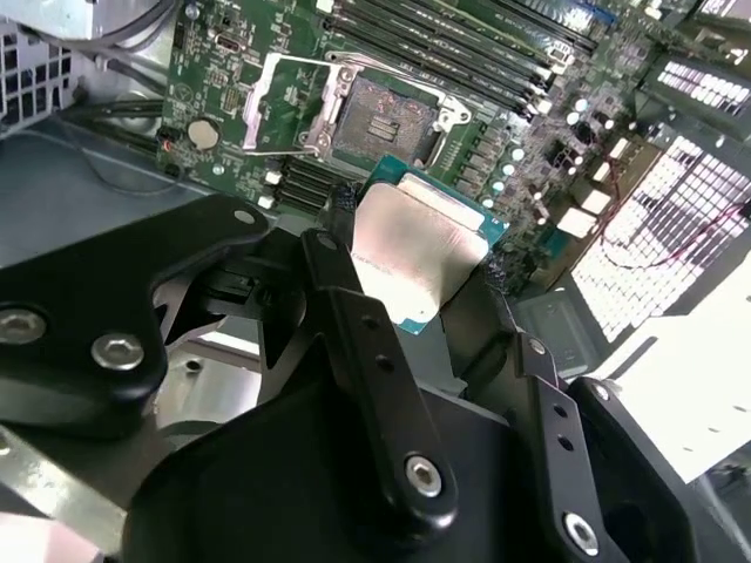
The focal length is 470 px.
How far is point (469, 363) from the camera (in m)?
0.131
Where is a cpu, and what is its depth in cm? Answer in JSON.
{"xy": [413, 259], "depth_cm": 14.7}
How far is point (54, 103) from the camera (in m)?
0.301
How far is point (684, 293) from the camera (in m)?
0.233
